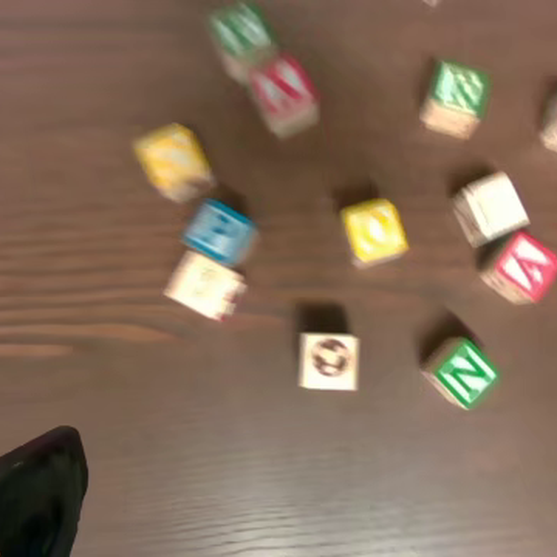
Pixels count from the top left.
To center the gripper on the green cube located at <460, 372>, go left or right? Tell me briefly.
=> Going by the photo, right.
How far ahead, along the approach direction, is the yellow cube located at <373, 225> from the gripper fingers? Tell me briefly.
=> Roughly 208 millimetres.
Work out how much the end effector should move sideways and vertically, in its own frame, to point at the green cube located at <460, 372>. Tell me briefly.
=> It's 78 millimetres right and 102 millimetres down.
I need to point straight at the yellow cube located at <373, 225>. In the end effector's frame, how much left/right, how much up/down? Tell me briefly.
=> Go 29 millimetres right and 30 millimetres down.
